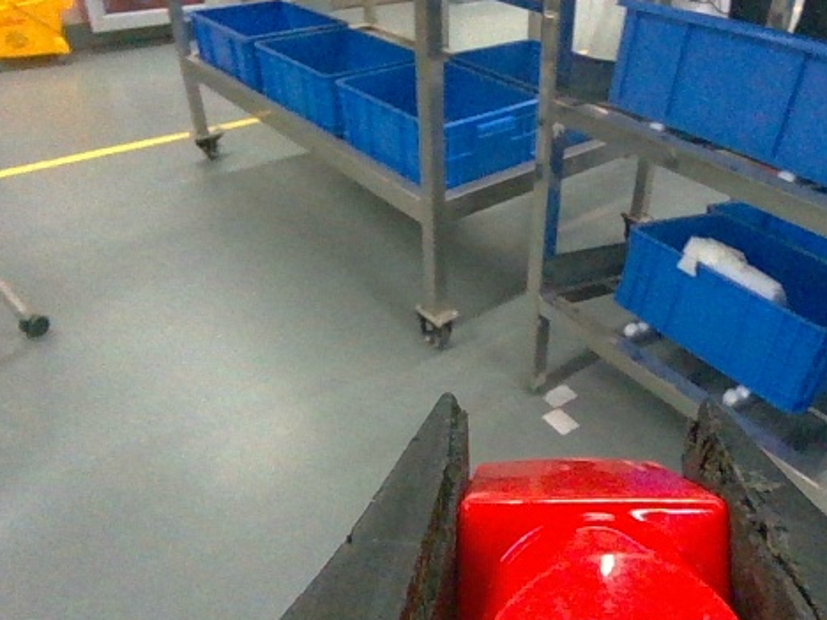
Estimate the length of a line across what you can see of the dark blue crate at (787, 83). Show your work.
True span ≈ 17.5 cm
Opposite edges: (769, 163), (798, 35)
Apparent span = √((798 − 769)² + (163 − 35)²) = 131 px
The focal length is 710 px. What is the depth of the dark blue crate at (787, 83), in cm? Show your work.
Distance from the camera = focal length × true span ÷ apparent span = 710 × 17.5 ÷ 131 = 94.8 cm
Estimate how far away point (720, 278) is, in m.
1.223
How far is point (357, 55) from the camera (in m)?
2.205
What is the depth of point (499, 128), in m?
1.591
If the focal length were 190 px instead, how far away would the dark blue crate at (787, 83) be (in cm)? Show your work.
Distance from the camera = focal length × true span ÷ apparent span = 190 × 17.5 ÷ 131 = 25.4 cm
